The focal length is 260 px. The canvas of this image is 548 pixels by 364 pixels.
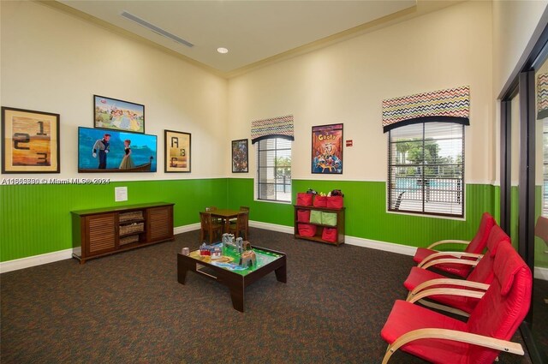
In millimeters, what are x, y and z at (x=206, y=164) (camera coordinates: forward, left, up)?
(6551, 1725, 439)

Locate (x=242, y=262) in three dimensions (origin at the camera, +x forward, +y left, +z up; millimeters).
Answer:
(2926, 358, -923)

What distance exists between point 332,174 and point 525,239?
10.4 feet

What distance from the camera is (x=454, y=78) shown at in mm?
4008

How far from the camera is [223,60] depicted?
5.74 meters

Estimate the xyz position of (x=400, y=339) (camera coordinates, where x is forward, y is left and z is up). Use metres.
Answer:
(1.57, -0.77, -0.97)

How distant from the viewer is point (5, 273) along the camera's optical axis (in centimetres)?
358

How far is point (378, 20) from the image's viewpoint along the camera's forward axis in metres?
4.53

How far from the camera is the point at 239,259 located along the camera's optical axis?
3.13 m

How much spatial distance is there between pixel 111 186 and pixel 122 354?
3489 mm

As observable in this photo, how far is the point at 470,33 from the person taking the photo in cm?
387

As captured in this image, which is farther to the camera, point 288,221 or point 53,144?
point 288,221

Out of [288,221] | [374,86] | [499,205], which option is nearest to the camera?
[499,205]

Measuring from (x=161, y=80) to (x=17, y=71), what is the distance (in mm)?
2309

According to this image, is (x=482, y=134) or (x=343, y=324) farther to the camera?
(x=482, y=134)

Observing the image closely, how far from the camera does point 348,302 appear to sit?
2848mm

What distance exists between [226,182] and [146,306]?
452 centimetres

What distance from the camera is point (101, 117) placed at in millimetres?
4590

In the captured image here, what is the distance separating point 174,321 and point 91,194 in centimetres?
321

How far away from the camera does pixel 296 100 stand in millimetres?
5762

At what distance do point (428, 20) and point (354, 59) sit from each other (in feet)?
4.15

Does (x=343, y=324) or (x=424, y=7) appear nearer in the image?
(x=343, y=324)

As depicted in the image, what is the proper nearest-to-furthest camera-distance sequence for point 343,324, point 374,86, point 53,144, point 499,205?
point 343,324, point 499,205, point 53,144, point 374,86
